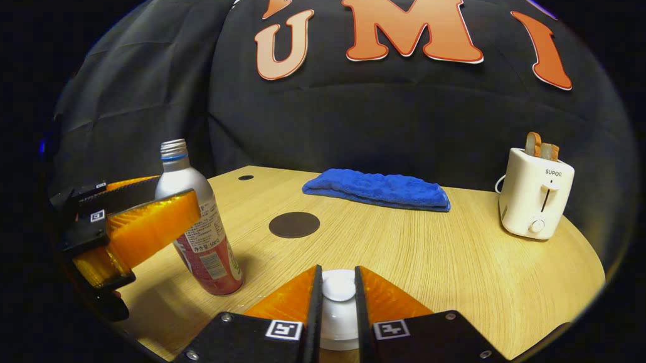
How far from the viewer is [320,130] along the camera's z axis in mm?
621

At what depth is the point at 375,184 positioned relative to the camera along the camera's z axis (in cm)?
49.5

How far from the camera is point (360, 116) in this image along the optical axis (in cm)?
53.7

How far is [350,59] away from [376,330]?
62.9cm

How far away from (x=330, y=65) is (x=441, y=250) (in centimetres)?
60.4

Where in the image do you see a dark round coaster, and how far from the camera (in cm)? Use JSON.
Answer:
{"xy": [294, 225], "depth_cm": 35.8}

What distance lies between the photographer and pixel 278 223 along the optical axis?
365 mm

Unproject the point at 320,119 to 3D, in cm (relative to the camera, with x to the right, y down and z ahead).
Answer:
(-0.9, -22.2, 60.5)

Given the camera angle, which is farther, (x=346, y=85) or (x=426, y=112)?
(x=346, y=85)

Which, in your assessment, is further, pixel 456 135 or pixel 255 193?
pixel 255 193

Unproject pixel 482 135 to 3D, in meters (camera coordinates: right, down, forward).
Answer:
(0.397, -0.133, 0.371)

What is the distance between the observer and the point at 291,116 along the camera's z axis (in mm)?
654

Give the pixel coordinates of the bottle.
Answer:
(196,227)

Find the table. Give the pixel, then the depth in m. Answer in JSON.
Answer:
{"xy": [466, 265], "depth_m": 0.203}

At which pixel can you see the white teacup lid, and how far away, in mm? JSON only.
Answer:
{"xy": [338, 285], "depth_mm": 118}

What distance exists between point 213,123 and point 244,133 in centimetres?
25.0

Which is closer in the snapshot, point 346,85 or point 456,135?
point 456,135

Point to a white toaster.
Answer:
[536, 201]

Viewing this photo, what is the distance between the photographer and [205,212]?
15.7 cm

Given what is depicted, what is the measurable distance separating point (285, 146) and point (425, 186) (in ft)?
1.66

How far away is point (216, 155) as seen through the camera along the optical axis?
36.63 inches

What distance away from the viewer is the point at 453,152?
439 mm

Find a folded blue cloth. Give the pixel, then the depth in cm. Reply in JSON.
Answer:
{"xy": [378, 189], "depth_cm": 45.1}
